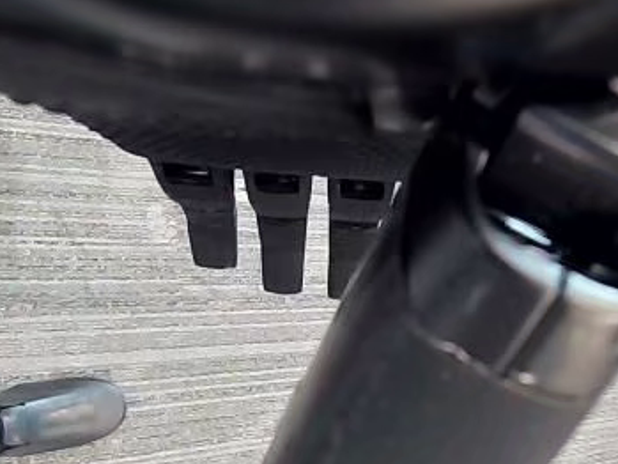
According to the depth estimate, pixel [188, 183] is 12.1 cm from the camera.
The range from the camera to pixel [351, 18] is 4.9 cm.
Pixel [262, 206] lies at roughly 14.0 cm from the camera.
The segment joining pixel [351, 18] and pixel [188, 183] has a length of 7.8 cm.
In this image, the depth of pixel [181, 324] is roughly 62.1 cm.
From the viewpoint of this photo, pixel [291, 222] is 15.1 cm away.
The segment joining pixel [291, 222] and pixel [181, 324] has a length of 50.3 cm.
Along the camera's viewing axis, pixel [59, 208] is 61.4 cm out.
